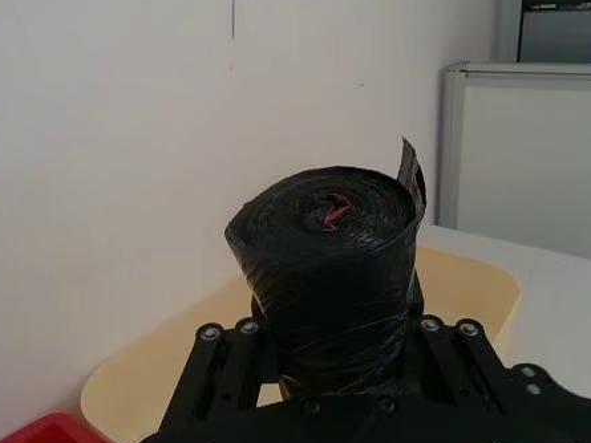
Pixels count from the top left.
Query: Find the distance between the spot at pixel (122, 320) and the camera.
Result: Maybe 43.3 centimeters.
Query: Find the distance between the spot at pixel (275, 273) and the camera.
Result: Maybe 13.7 centimeters.
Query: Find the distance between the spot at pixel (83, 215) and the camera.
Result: Maybe 38.5 centimeters.
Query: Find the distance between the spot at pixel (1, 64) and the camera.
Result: Maybe 31.6 centimeters.
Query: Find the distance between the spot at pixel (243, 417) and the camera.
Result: Maybe 11.7 centimeters.
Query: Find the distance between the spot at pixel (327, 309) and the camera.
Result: Maybe 13.9 centimeters.
